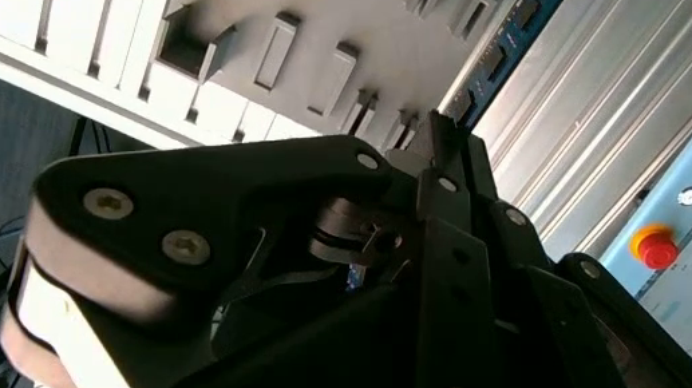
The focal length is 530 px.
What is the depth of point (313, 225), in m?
0.110
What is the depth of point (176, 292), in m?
0.068
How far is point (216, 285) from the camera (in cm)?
7.1
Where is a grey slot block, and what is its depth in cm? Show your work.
Pixel: (281, 39)
Opposite edges: (264, 88), (288, 15)
Size in pixels = sqrt((288 - 264)**2 + (88 - 15)**2) = 77 px
Real size ~ 5.8 cm
Distance = focal length * real size / size in pixels = 530 * 5.8 / 77 = 39.9 cm
